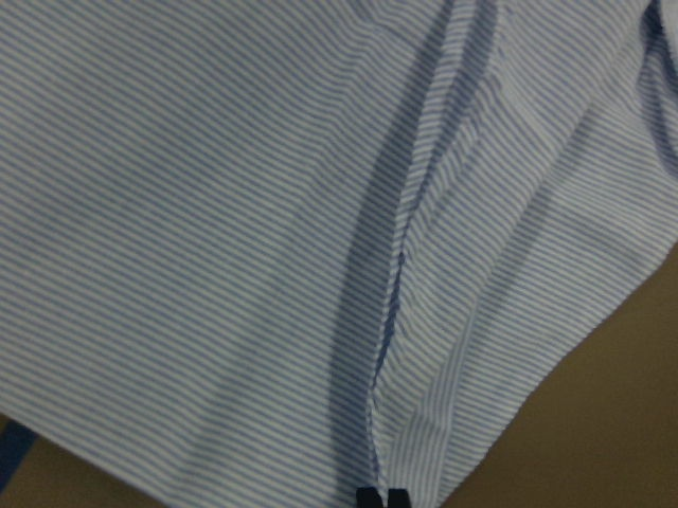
[INFO] distance camera to the point at <152, 469> (mm): 148
[INFO] the point at <559, 236> z distance from camera (mm): 186
[INFO] sensor-to-point at <328, 376> distance (mm): 167
[INFO] distance between the point at <500, 143> and the point at <328, 376> (mm): 98
[INFO] the point at <405, 324> distance from lens (mm): 161
[INFO] camera range to the point at <17, 334> (mm): 141
[INFO] the point at <152, 469>–the point at <405, 324> distance (mm): 90
[INFO] the point at <500, 143> depth (from camera) (mm): 165
